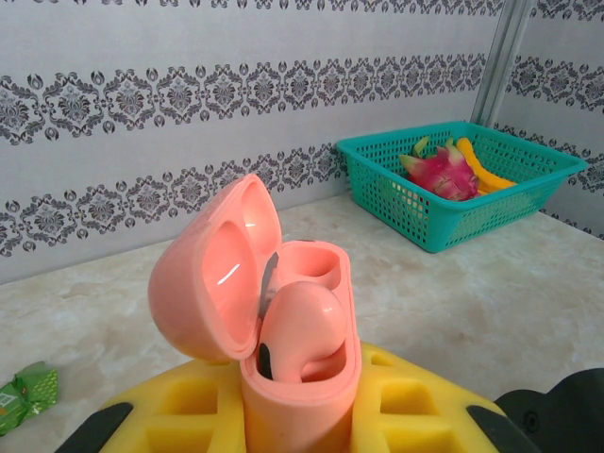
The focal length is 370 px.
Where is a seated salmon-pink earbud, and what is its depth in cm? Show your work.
Position in the image: (303, 330)
Endpoints: (262, 324), (343, 342)
Span in pixels = √((343 − 262)² + (342 − 324)²) = 83 px
Actual span ≈ 1.4 cm
Depth = focal length × actual span ÷ span in pixels = 370 × 1.4 ÷ 83 = 6.2 cm
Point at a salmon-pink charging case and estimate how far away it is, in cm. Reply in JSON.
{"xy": [206, 278], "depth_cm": 6.0}
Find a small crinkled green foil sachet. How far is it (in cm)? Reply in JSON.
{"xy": [32, 391], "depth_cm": 31.7}
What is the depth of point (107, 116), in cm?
43.5
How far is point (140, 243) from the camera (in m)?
0.53
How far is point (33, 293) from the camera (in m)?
0.44
